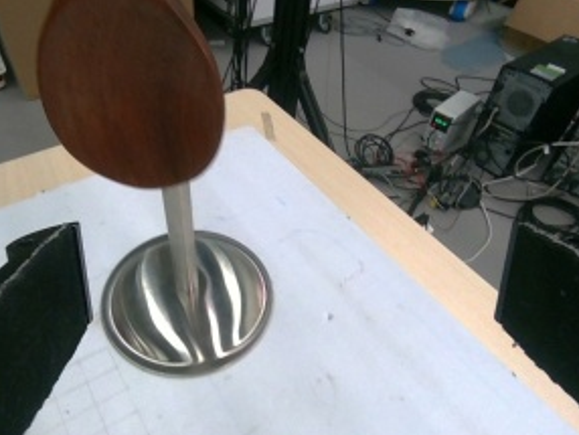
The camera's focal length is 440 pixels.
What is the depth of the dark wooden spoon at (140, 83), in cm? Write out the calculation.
Physical span ≈ 7.0 cm
Edges: (39, 83), (219, 83)
Span in pixels = 219 - 39 = 180 px
Distance from the camera = focal length * physical span / span in pixels = 440 * 7.0 / 180 = 17.1 cm
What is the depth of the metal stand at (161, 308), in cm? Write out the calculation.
Physical span ≈ 14.1 cm
Edges: (118, 348), (234, 242)
Span in pixels = sqrt((234 - 118)^2 + (348 - 242)^2) = 157 px
Distance from the camera = focal length * physical span / span in pixels = 440 * 14.1 / 157 = 39.5 cm
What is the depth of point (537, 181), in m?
1.489
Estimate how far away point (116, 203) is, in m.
0.462
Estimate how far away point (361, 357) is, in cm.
35.0
